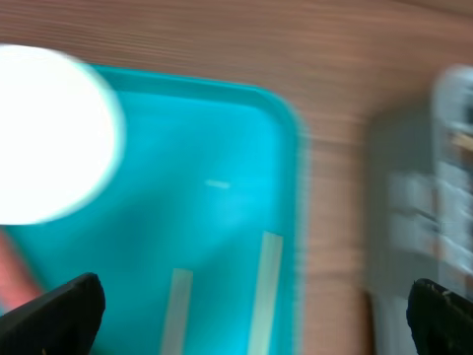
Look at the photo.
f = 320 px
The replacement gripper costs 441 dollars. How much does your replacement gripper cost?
441 dollars
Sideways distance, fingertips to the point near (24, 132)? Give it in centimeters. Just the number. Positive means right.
-15.5
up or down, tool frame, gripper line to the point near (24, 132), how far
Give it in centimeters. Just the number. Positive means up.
0.6
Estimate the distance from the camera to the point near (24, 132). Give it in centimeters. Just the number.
21.2
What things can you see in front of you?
I can see a turquoise tray holding a round white item, two pale sticks and something red, with a grey object to the right.
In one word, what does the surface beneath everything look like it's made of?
Wood
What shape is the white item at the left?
Round, partly cut off
